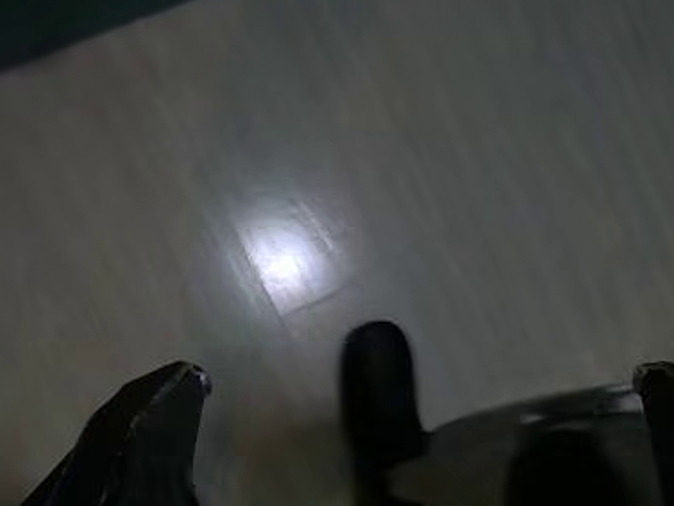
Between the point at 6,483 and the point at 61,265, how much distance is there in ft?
0.561

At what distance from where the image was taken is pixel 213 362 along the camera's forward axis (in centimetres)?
59.5

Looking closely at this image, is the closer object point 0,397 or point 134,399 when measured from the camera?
point 134,399

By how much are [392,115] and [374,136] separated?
2.6 centimetres

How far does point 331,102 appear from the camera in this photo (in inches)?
25.43

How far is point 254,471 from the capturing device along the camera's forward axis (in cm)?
59.2

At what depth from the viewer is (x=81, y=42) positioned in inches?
23.66

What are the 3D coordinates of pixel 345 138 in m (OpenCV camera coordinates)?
(0.008, -0.099, 0.646)

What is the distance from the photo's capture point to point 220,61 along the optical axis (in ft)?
2.054

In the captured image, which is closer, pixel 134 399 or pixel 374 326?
pixel 134 399

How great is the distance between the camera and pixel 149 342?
22.99 inches

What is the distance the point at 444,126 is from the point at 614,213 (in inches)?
7.60

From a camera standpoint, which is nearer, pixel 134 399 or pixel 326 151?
pixel 134 399

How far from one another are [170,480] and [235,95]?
558 millimetres

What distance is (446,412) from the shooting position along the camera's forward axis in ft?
2.105

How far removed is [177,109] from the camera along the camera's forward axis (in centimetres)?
61.2

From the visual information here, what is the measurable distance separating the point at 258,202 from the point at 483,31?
10.65 inches

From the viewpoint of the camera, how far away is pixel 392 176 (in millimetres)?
652

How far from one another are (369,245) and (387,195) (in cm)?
4.8

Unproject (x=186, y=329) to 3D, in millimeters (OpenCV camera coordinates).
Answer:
(-122, 63, 592)

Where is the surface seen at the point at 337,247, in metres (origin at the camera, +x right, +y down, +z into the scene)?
(0.000, -0.004, 0.633)
